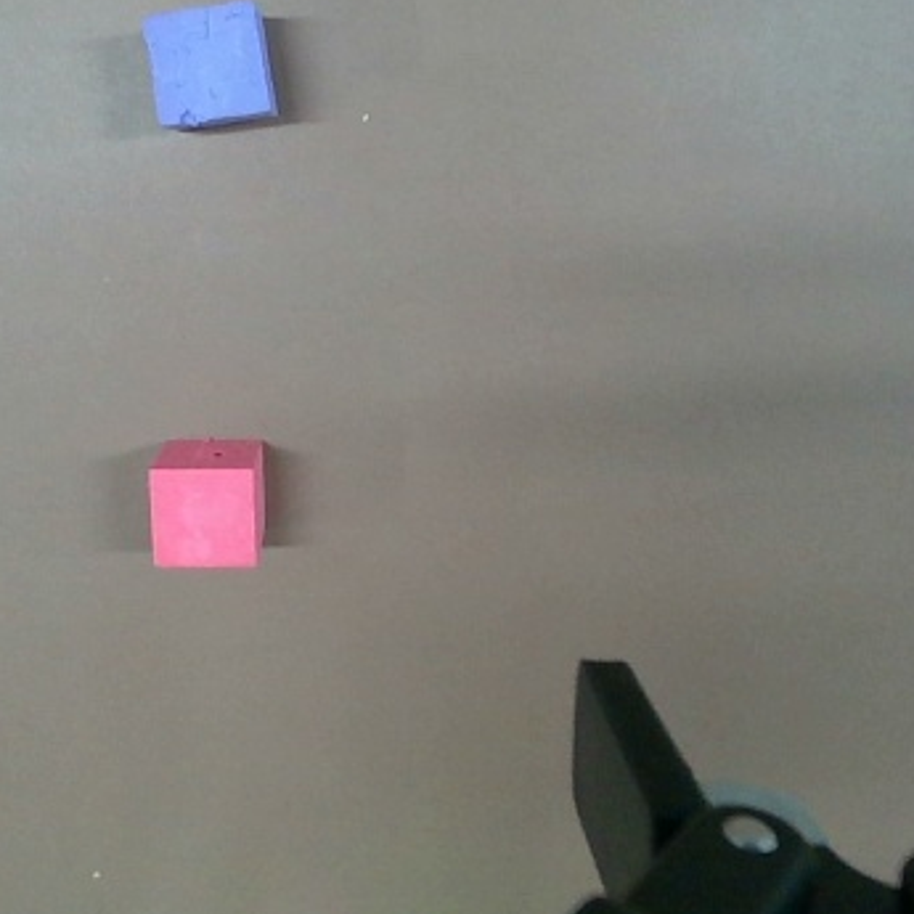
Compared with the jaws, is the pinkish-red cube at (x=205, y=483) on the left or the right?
left
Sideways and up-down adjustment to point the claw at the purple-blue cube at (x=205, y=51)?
left: 0.062 m, up: 0.175 m
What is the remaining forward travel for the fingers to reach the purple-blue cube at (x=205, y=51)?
0.396 m
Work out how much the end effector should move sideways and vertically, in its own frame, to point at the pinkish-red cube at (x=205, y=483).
left: 0.068 m, down: 0.065 m
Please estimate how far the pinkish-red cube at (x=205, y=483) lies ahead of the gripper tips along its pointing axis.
0.426 m
